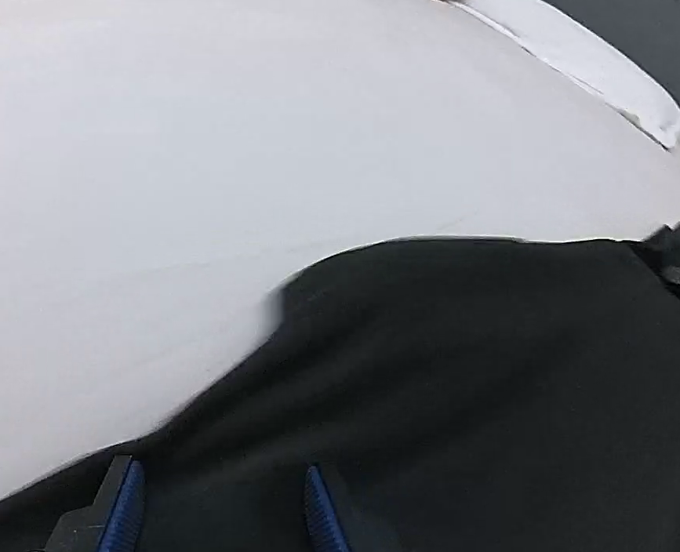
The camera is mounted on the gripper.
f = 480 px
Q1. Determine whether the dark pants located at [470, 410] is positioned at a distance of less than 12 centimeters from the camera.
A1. No

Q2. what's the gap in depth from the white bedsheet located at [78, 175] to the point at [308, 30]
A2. 26.3 centimeters

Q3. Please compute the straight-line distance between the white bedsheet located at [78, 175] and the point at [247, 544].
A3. 17.5 centimeters

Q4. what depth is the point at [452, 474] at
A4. 14.6 centimeters

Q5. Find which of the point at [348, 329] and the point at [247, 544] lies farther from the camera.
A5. The point at [348, 329]

